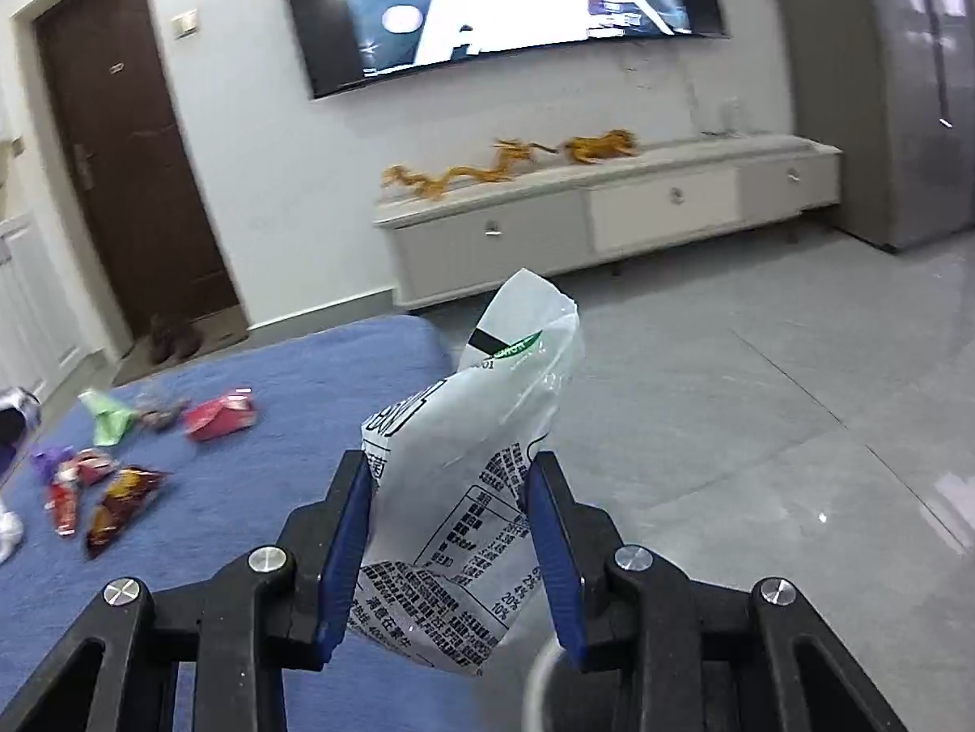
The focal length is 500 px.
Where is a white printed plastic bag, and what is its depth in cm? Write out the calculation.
Location: (449, 563)
Edge pixels: (362, 447), (523, 476)
Size in pixels = √((523 − 362)² + (476 − 447)²) = 164 px
Physical size ≈ 3.9 cm
Distance = focal length × physical size ÷ size in pixels = 500 × 3.9 ÷ 164 = 11.9 cm
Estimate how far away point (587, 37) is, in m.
1.409
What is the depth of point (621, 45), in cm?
149.5
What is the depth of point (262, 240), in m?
1.685
